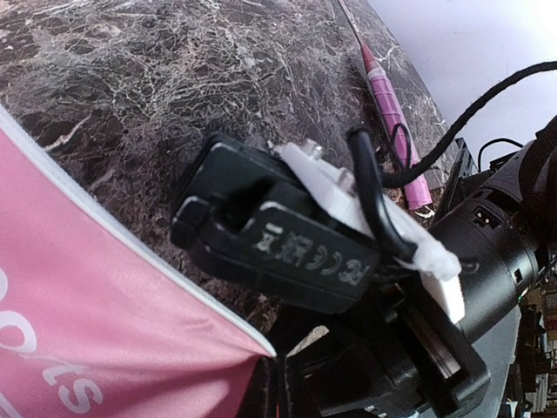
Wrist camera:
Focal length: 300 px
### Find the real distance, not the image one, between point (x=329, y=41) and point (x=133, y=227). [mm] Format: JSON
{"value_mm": 304}

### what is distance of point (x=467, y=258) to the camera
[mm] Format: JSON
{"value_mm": 97}

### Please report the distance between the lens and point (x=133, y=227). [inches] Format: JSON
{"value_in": 5.6}

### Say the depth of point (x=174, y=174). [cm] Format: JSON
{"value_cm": 16.3}

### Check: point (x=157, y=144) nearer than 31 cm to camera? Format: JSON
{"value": true}

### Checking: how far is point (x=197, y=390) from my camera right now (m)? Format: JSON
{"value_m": 0.099}

